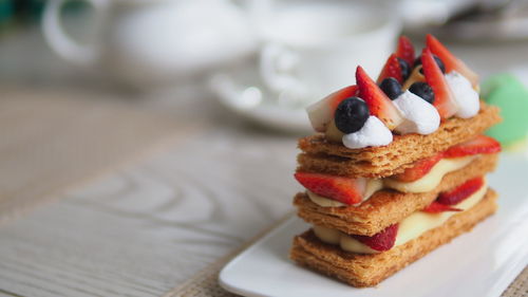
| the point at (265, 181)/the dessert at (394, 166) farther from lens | point at (265, 181) |
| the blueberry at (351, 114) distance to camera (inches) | 15.8 |
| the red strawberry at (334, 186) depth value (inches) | 16.3 |
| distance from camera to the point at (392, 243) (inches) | 16.6 |
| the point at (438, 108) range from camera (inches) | 17.1 |
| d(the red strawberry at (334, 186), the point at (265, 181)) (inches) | 5.2 |
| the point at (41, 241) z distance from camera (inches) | 19.2 |
